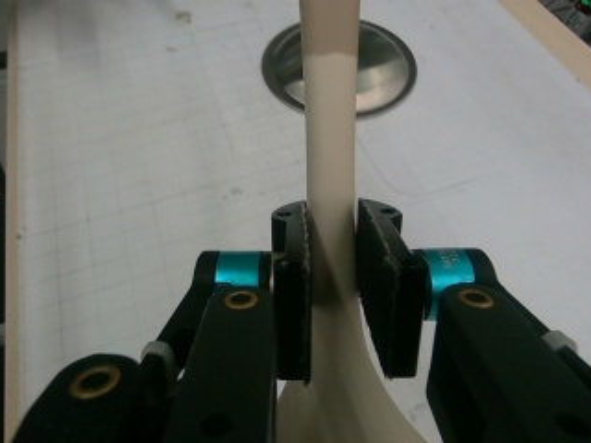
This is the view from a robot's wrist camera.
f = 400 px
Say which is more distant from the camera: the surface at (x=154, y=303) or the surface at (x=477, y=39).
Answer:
surface at (x=477, y=39)
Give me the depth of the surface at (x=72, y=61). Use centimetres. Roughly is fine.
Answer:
39
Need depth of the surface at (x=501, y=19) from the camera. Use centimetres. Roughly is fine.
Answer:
43
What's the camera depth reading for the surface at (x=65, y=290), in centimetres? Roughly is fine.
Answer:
27
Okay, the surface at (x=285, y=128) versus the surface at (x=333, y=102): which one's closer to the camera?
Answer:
surface at (x=333, y=102)
